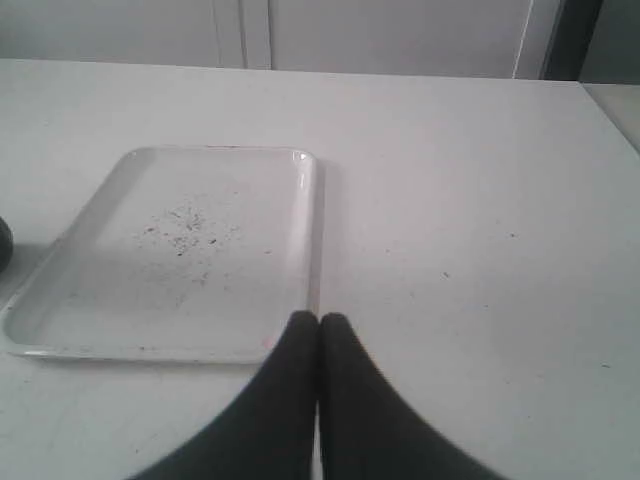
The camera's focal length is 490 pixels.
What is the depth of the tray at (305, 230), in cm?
37.0
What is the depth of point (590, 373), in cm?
29.9
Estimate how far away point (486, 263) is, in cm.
37.8
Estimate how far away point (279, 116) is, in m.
0.59
